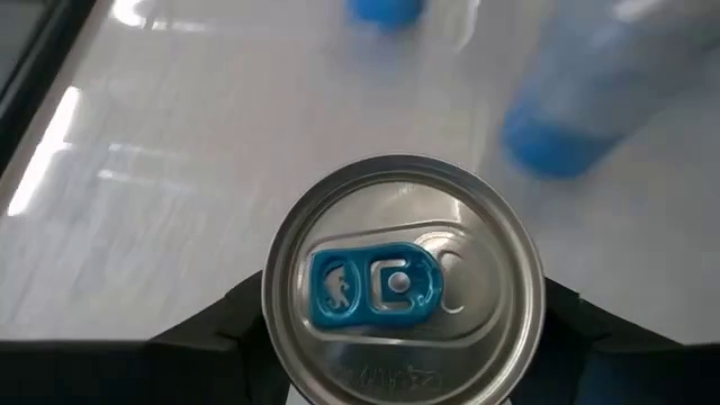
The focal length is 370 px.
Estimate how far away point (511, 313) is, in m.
0.07
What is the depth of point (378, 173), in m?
0.08
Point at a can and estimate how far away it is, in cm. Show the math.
Pixel: (403, 281)
Edge pixels: (263, 280), (542, 280)
Span in pixels = 542 - 263 = 279 px
True span: about 5.3 cm
Distance from the camera = focal length * true span / span in pixels = 370 * 5.3 / 279 = 7.0 cm
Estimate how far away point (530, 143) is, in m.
0.22
